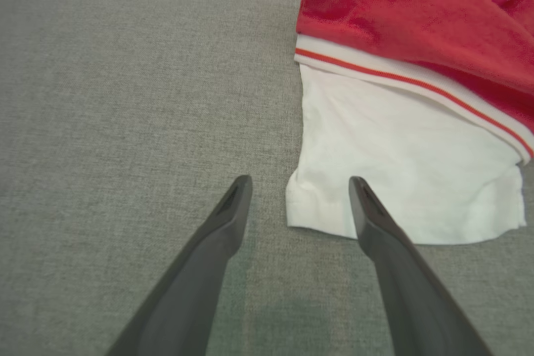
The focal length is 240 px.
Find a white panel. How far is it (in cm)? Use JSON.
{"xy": [402, 163], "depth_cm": 12.7}
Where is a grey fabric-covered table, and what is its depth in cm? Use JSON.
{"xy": [100, 148], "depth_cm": 12.2}
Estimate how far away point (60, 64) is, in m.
0.145
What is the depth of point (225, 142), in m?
0.130
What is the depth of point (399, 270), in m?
0.066
